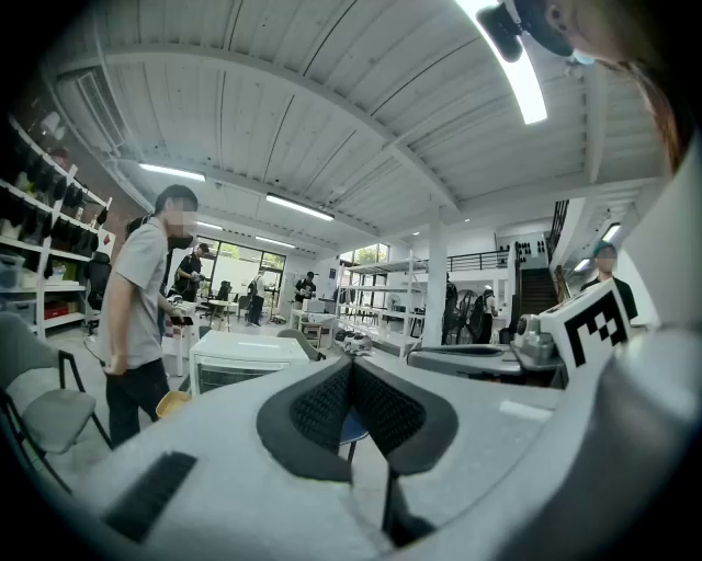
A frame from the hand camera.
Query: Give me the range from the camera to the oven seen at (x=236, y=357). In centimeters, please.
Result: 46.3 centimeters
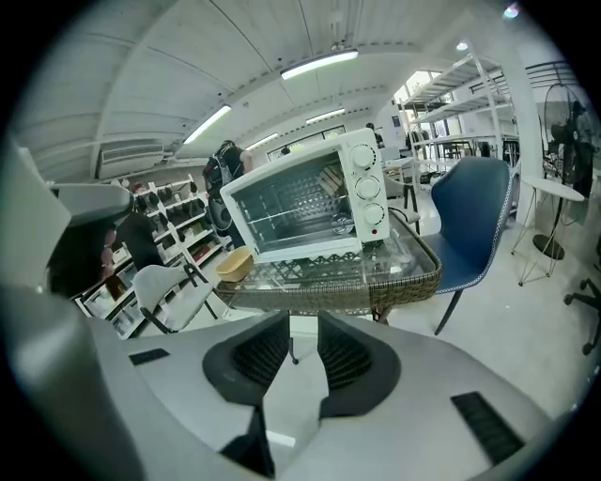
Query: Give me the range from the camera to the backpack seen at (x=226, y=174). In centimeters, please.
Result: 138.2 centimeters
